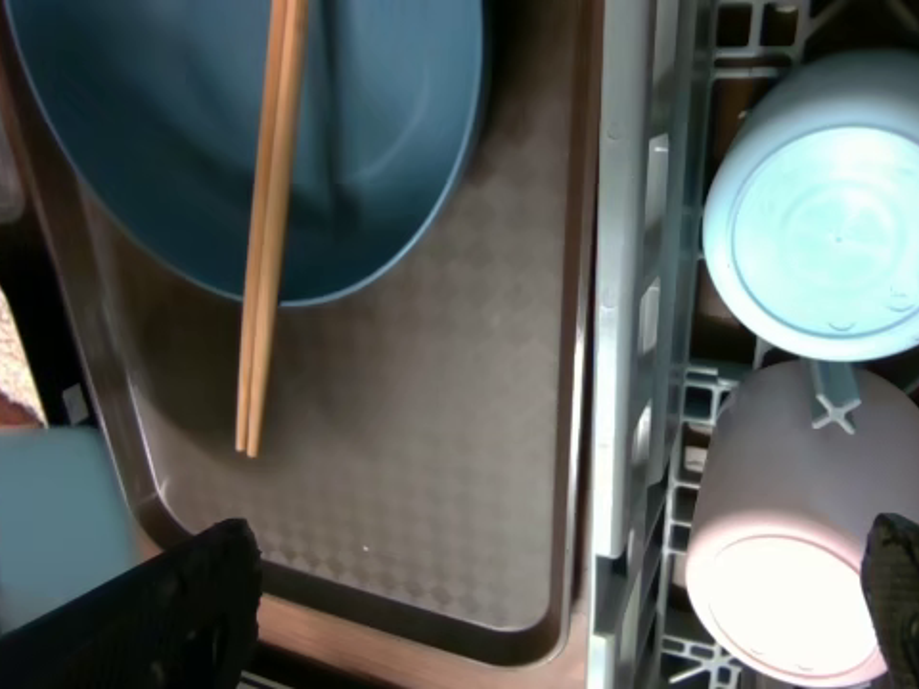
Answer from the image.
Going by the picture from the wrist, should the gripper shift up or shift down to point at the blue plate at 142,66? Up
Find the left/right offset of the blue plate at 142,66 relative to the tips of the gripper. Left by 0.180 metres
